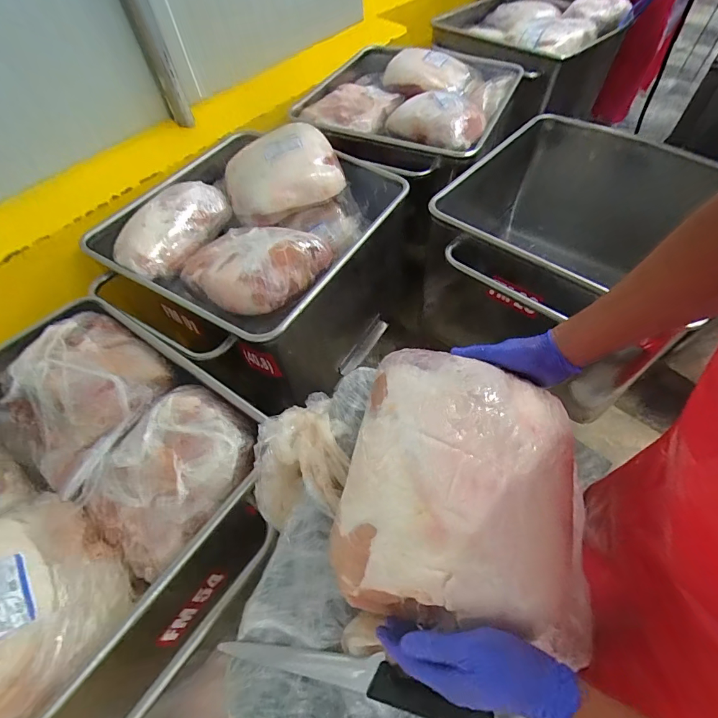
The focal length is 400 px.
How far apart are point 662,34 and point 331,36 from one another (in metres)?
1.426

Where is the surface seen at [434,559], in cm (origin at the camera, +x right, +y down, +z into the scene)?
(7.5, 19.8, 39.5)

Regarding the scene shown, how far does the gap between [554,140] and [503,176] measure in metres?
0.212

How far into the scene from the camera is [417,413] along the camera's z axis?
0.454 m

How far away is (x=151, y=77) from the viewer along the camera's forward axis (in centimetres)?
118.7

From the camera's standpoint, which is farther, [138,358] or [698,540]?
[138,358]

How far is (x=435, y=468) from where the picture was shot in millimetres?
428

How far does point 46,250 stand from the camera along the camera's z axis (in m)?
1.096

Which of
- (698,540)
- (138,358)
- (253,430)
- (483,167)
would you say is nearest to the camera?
(698,540)

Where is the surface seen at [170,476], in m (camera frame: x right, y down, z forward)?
(-0.325, 0.203, 0.689)

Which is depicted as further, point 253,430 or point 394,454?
point 253,430

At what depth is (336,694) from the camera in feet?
1.556

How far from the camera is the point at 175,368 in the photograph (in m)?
0.843

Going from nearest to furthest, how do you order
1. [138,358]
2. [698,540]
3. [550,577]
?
[698,540] → [550,577] → [138,358]

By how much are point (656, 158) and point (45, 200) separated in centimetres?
186.1

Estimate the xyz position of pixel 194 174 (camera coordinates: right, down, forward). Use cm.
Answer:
(-52.1, -58.7, 126.8)

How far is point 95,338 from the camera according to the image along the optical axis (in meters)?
0.860

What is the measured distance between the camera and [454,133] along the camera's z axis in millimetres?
1160

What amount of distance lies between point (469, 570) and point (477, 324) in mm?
1451

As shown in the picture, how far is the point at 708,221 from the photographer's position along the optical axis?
0.398 meters

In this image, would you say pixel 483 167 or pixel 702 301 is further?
pixel 483 167

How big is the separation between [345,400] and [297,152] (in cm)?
75.7

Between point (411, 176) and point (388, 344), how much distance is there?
2.111ft
